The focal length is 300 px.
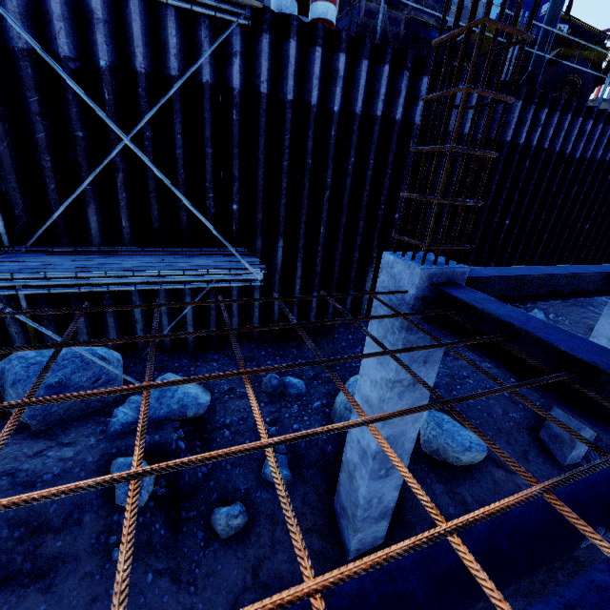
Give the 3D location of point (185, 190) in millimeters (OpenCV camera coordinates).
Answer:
(-2263, -2173, 5770)

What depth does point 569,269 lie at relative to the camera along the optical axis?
4.06 m

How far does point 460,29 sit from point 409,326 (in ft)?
7.86

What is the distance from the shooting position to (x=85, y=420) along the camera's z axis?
4.79m

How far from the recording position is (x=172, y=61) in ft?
16.3

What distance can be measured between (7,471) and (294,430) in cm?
400

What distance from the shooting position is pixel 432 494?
513 cm

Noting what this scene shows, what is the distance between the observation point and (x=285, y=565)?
447 centimetres

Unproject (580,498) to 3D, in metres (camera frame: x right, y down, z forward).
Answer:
(3.56, 2.50, 3.93)

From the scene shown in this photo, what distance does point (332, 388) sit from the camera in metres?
6.61

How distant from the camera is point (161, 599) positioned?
389 centimetres

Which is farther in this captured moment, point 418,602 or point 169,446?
point 169,446

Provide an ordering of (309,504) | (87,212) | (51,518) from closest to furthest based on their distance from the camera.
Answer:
(51,518) < (309,504) < (87,212)

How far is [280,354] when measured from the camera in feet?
24.5

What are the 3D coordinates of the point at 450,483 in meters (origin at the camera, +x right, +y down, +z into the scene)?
(2.57, 3.16, 5.40)

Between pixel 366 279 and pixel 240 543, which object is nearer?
pixel 240 543

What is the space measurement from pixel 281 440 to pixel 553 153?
1145cm

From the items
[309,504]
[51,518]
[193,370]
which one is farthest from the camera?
[193,370]

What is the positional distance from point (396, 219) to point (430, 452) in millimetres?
5278

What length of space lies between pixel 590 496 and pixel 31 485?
23.6 feet

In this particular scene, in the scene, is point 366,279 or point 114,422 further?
point 366,279

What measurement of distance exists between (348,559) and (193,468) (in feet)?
8.82

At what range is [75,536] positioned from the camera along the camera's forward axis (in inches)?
150
